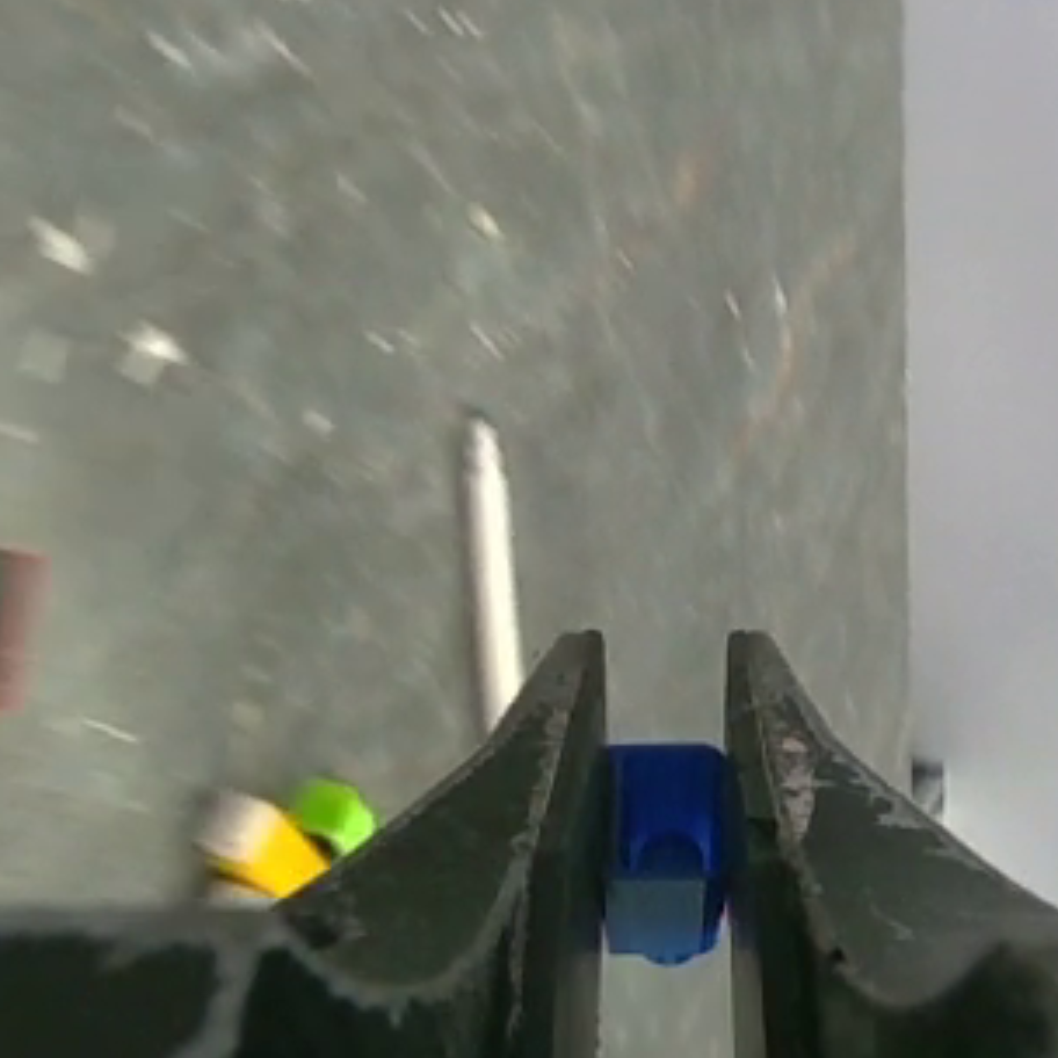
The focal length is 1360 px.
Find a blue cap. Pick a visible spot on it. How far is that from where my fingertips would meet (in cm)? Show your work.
Where the fingertips would meet: at (665, 654), depth ≈ 14.9 cm
Blue cap: at (669, 784), depth ≈ 13.7 cm
Ahead = object depth - fingertip depth = 13.7 - 14.9 = -1.2 cm
Right of the fingertips ≈ 0.1 cm
Down from the fingertips ≈ 1.2 cm
Distance = sqrt(ahead^2 + right^2 + down^2) = sqrt((-1.2)^2 + 0.1^2 + 1.2^2) = 1.7 cm
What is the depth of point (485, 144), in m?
0.325
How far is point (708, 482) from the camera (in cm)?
46.5
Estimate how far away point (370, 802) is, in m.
0.297
